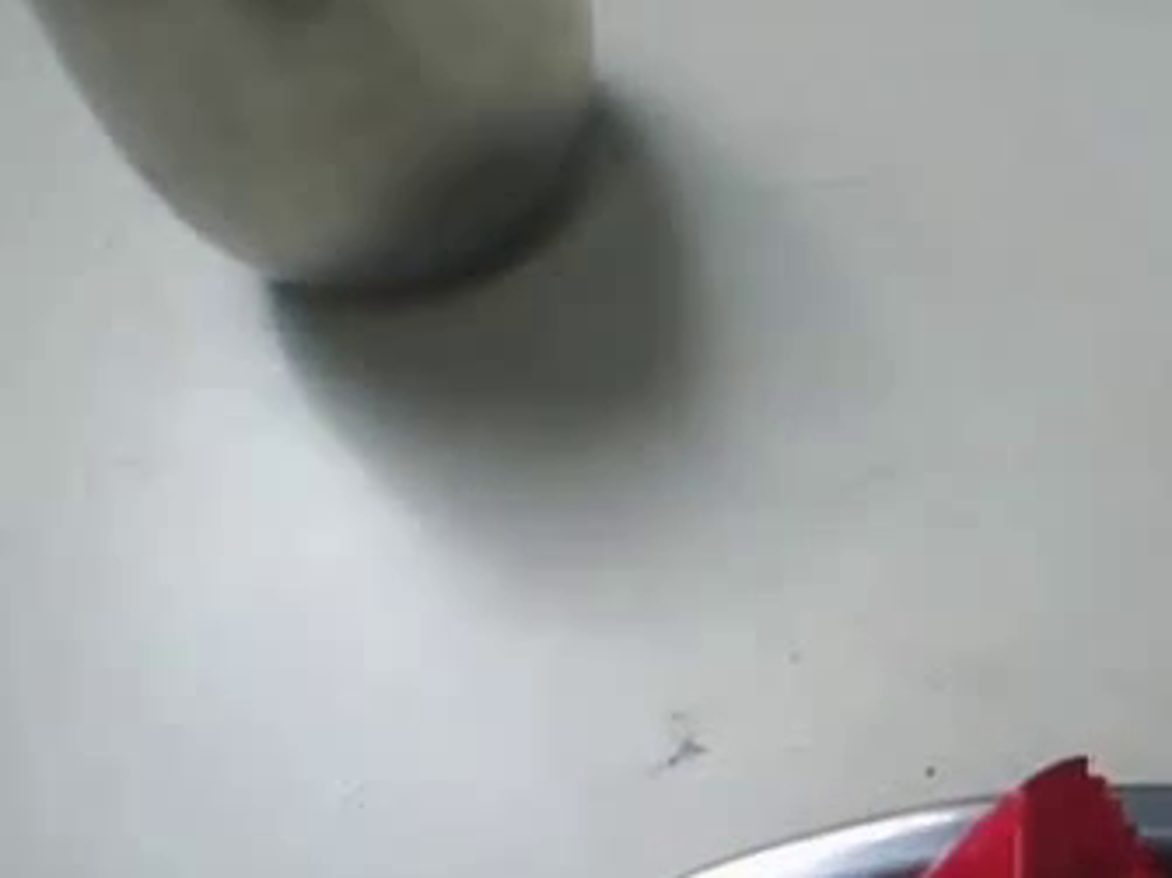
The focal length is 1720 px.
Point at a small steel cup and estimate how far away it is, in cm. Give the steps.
Pixel: (341, 75)
Endpoints: (78, 83), (589, 83)
Apparent size = 589 - 78 = 511 px
Real size ≈ 7.2 cm
Distance = focal length × real size / apparent size = 1720 × 7.2 / 511 = 24.2 cm
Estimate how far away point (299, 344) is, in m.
0.273
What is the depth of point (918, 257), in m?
0.258
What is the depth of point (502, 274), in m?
0.272
